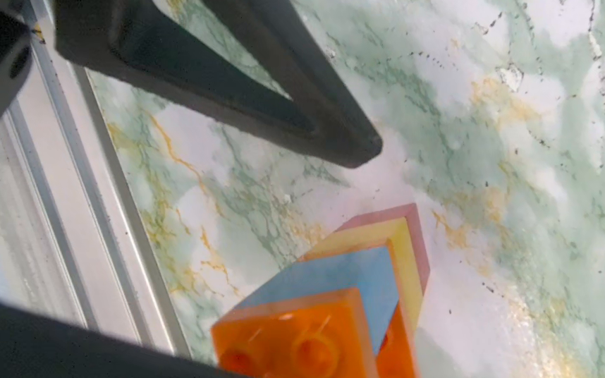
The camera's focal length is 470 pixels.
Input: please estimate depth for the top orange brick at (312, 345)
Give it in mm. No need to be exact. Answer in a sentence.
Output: The top orange brick at (312, 345) is at a depth of 94 millimetres.
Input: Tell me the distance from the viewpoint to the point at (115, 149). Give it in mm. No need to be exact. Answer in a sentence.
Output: The z-distance from the camera to the point at (115, 149) is 263 millimetres.
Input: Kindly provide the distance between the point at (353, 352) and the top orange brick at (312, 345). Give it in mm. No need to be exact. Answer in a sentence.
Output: distance from the point at (353, 352) to the top orange brick at (312, 345) is roughly 8 millimetres
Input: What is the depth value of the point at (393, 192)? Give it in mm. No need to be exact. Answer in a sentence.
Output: The point at (393, 192) has a depth from the camera of 222 millimetres.
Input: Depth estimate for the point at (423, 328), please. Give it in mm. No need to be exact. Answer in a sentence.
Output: Measured from the camera, the point at (423, 328) is 224 millimetres away.
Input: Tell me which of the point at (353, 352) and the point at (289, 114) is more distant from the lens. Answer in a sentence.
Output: In this photo, of the point at (353, 352) and the point at (289, 114), the more distant one is the point at (289, 114).
